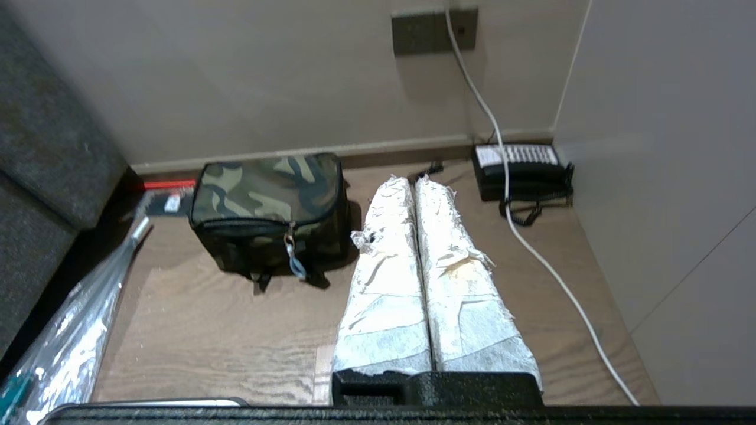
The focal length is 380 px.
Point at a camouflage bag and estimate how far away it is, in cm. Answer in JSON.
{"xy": [269, 214], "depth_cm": 76.9}
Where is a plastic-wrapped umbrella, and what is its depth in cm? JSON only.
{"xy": [51, 381], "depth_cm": 71.6}
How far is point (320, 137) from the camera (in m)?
1.00
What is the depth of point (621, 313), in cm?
74.2
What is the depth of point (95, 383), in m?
0.76
